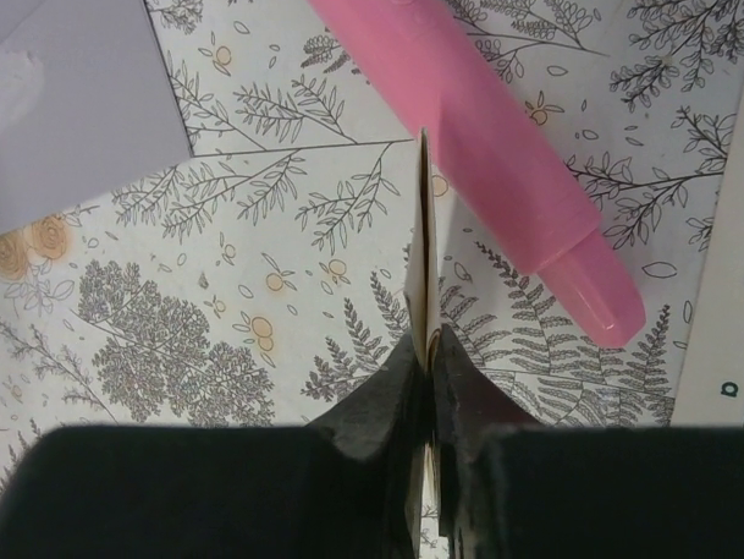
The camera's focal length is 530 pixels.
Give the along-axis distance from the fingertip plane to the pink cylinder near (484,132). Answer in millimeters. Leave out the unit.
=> 51
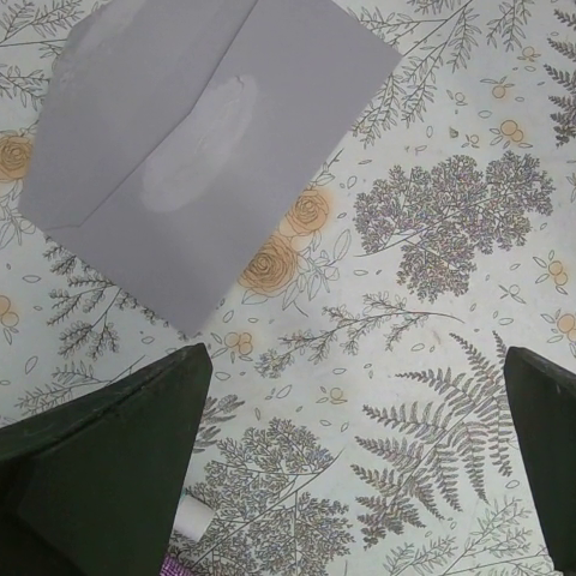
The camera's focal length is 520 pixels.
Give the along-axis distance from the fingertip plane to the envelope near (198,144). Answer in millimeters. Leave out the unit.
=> 189
